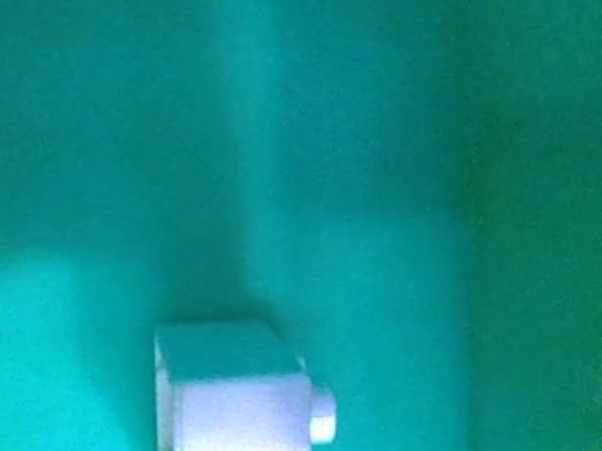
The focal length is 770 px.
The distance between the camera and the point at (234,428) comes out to 0.10 m.
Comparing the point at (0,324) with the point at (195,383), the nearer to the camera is the point at (195,383).
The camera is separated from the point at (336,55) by 0.13 m.
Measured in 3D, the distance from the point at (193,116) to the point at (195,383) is 0.05 m.
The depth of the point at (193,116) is 0.12 m.
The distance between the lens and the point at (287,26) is 0.12 m.
